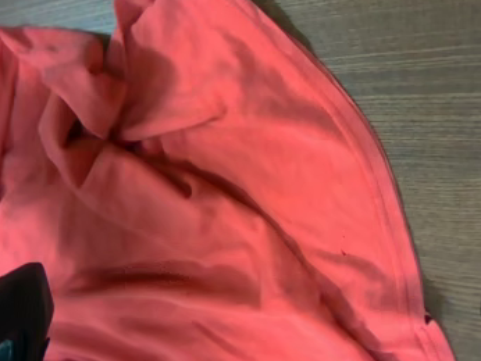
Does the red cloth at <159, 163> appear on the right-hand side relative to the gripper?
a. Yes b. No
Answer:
b. No
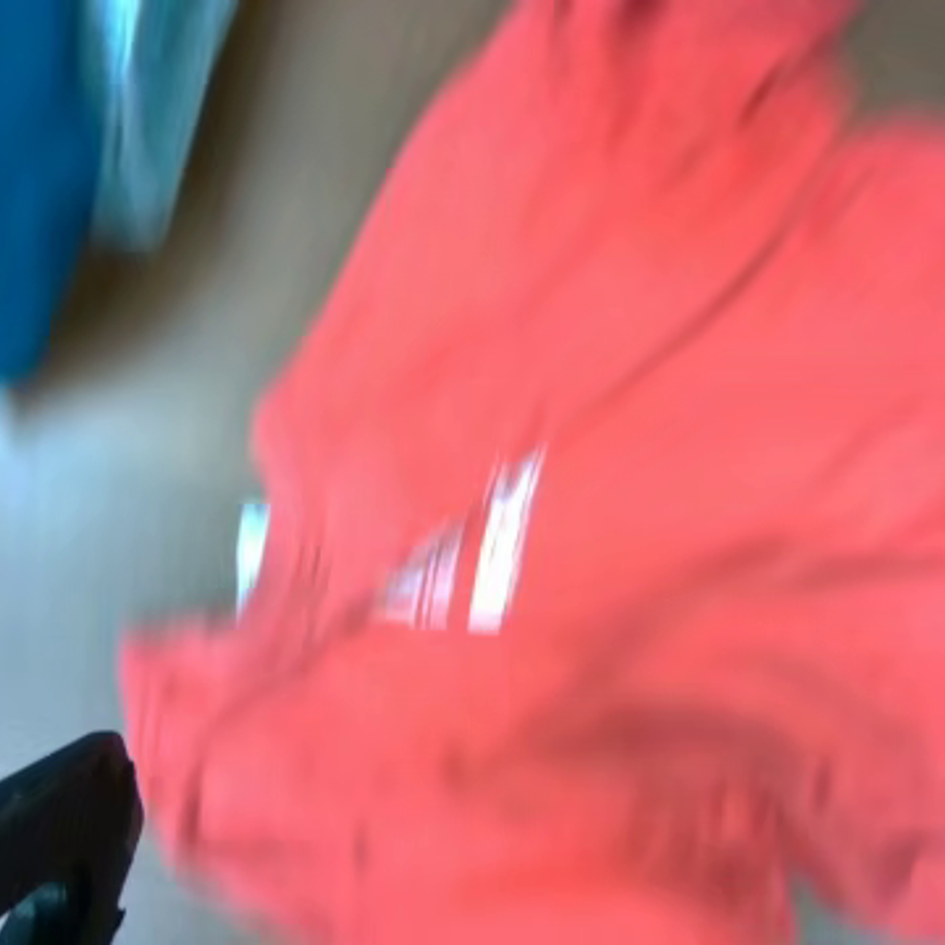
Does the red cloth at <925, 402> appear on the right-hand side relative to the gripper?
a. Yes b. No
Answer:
a. Yes
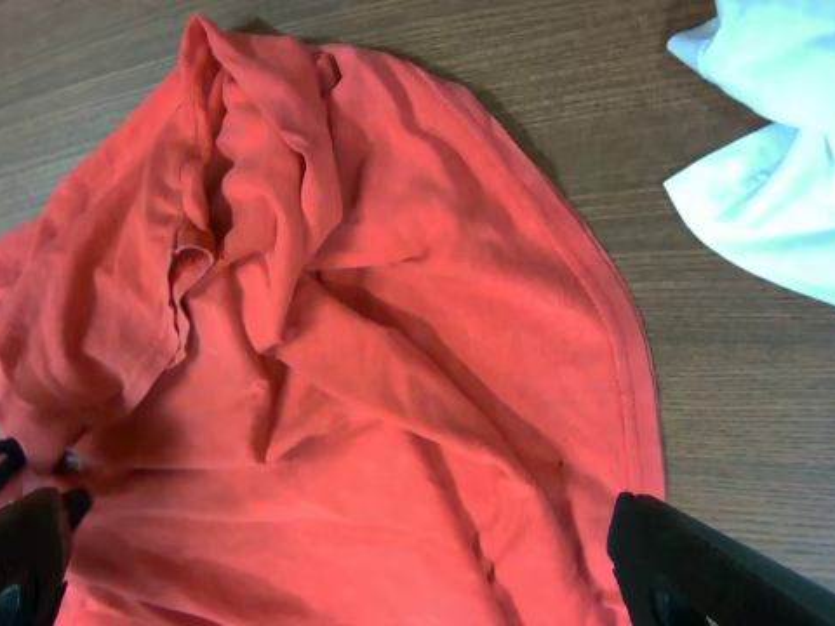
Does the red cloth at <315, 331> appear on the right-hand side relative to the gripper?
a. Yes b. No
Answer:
b. No
